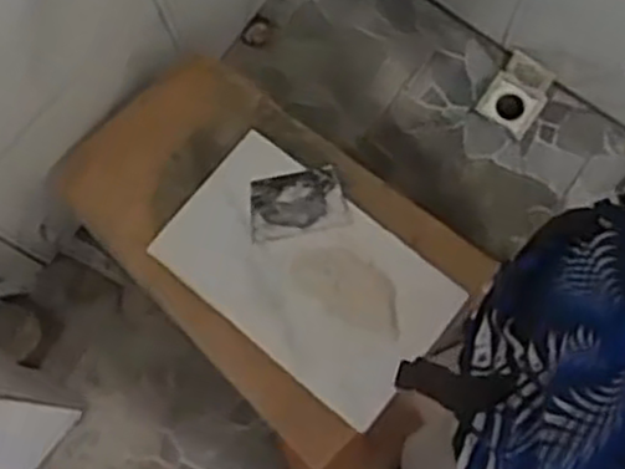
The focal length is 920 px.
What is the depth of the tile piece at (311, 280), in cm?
124.3
